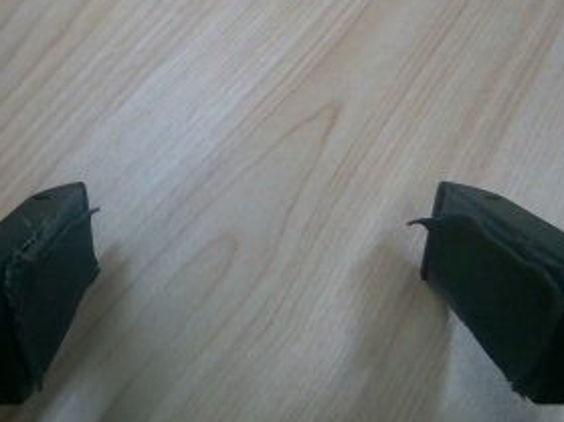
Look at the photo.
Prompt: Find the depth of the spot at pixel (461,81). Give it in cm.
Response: 13.5

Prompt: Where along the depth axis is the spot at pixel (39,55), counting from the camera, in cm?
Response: 12.3

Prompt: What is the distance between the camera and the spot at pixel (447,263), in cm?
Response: 9.0

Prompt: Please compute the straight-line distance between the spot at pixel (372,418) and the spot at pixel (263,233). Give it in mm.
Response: 46

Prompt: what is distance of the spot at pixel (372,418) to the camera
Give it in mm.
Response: 92

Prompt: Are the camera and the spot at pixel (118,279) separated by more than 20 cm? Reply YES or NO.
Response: NO

